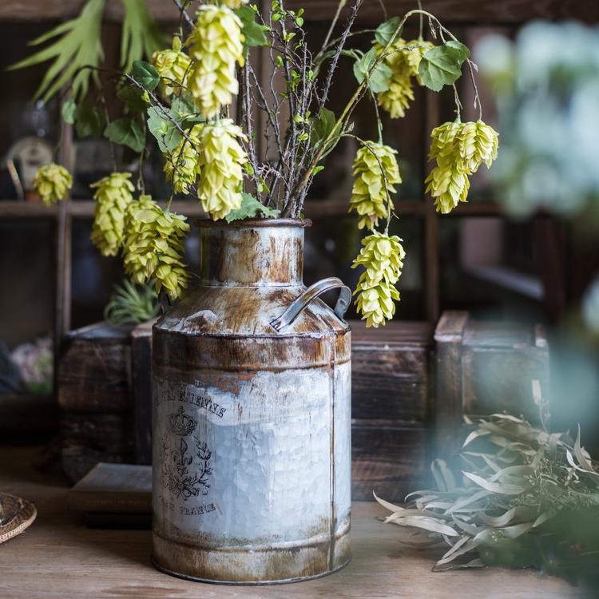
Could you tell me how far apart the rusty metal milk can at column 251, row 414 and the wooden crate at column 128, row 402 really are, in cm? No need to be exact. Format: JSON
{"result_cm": 35}
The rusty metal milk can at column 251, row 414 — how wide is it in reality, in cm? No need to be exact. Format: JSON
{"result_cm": 18}
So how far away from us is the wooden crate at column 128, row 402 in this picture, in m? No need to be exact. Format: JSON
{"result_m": 1.58}
